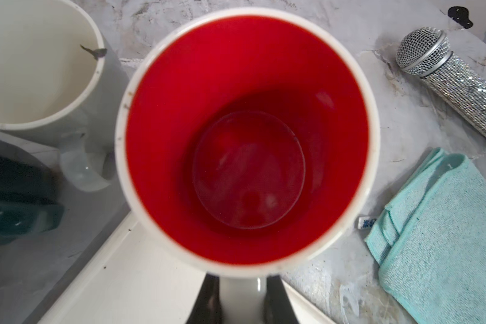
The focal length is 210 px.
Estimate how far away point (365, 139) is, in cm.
6.5
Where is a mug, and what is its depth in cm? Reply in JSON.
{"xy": [41, 80], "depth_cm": 14.9}
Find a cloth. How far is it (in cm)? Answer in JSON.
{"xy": [453, 250], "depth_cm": 22.0}
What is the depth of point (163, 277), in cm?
18.6
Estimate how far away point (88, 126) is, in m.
0.13
